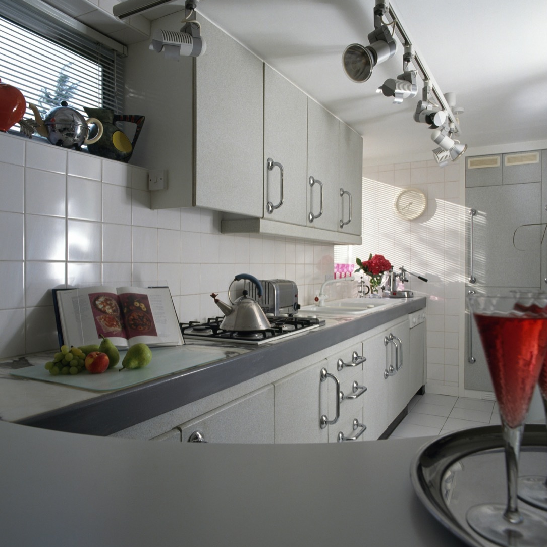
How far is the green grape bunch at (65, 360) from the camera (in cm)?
127.2
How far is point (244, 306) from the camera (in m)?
1.92
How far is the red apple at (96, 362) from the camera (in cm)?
127.6
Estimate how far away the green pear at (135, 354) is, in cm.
133.2
